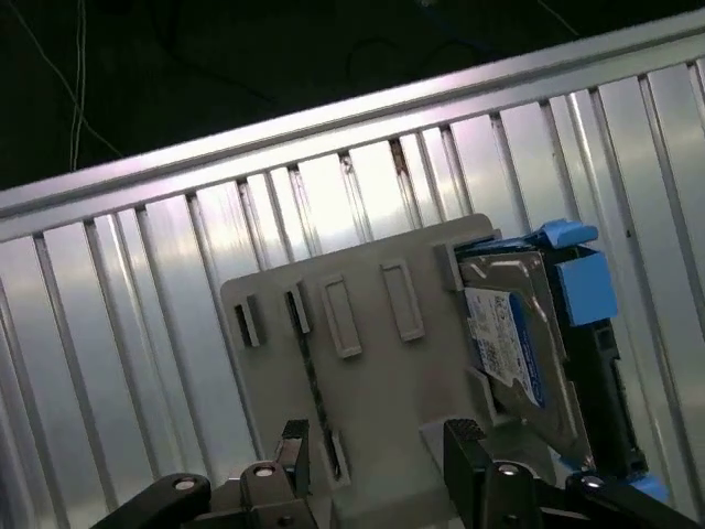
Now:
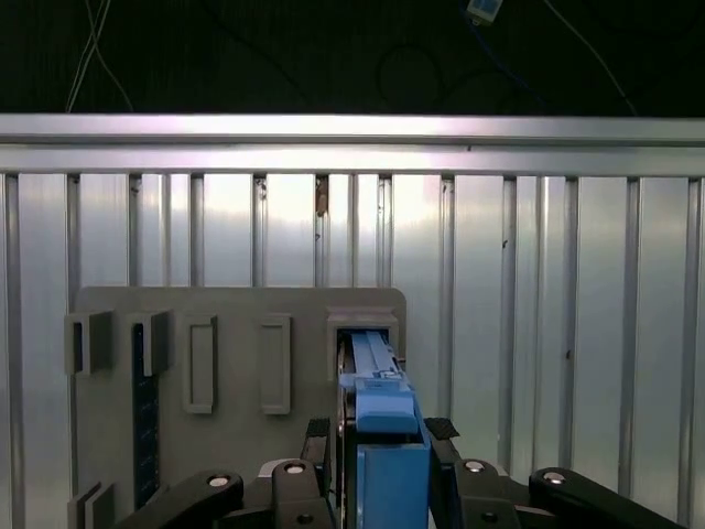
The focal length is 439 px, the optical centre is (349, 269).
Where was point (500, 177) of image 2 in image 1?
[536, 103]
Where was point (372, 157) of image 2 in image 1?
[429, 114]
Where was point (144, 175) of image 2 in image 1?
[249, 178]
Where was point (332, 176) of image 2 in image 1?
[402, 138]
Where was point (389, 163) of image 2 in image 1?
[444, 115]
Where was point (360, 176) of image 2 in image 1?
[424, 132]
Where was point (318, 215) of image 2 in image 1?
[398, 173]
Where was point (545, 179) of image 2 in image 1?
[572, 95]
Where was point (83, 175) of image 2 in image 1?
[199, 192]
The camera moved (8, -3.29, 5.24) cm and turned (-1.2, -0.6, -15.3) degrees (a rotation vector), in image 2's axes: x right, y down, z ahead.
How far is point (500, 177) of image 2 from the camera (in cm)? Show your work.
Same point in image 1: (536, 103)
Lens distortion: small
Without the rotation = (536, 103) rotated by (1.2, 0.6, 15.3) degrees = (582, 148)
Shift in x = 582 - 500 = 82 px
Pixels from centre = 582 - 349 = 233 px
Depth = (focal length * move right - pixels from centre * move ahead) / shift = (439 * 8 - 233 * 5.24) / 82 = (3512 - 1220.92) / 82 = 2291.08 / 82 = 27.9 cm
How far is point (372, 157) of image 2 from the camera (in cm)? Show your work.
Same point in image 1: (429, 114)
Lens distortion: small
Without the rotation = (429, 114) rotated by (1.2, 0.6, 15.3) degrees = (474, 131)
Shift in x = 474 - 372 = 102 px
Pixels from centre = 474 - 349 = 125 px
Depth = (focal length * move right - pixels from centre * move ahead) / shift = (439 * 8 - 125 * 5.24) / 102 = (3512 - 655) / 102 = 2857 / 102 = 28.0 cm
